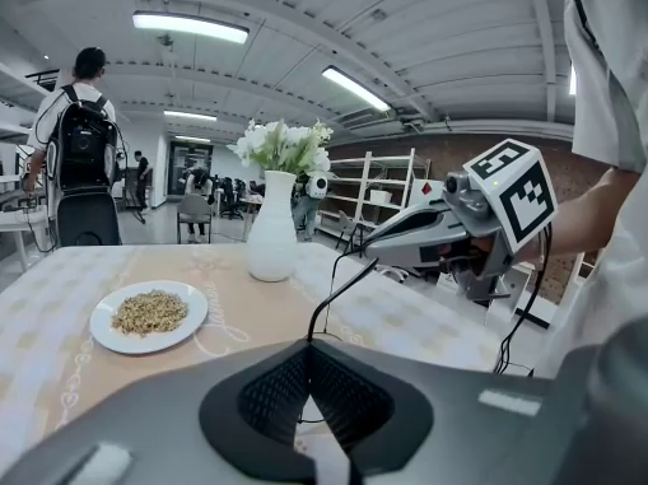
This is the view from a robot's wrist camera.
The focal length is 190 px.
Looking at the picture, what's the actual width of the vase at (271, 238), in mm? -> I'd put it at 74 mm.
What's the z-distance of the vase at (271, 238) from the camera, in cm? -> I'd estimate 33.4 cm.
